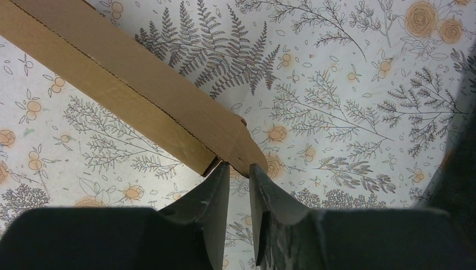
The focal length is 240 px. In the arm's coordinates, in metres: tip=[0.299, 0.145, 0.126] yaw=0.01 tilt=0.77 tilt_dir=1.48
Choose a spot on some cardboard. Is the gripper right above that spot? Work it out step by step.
Cardboard: at (56, 29)
Spot straight below the gripper: (238, 164)
Gap right in the picture ≈ -0.104 m
Gap up in the picture ≈ 0.082 m
Picture right, in the arm's axes = (cos(yaw), sin(yaw)) = (cos(0.01), sin(0.01)) = (1.000, 0.010)
Picture up, in the arm's axes = (-sin(yaw), cos(yaw)) = (-0.010, 1.000)
Move = gap right × picture right + gap up × picture up = -0.104 × (1.000, 0.010) + 0.082 × (-0.010, 1.000) = (-0.105, 0.081) m
New position = tip + move = (0.299, 0.145) + (-0.105, 0.081) = (0.194, 0.226) m
Length of the move = √((-0.105)² + 0.081²) = 0.133 m
Lined up (within 0.02 m)? 0.133 ≥ 0.02, so no
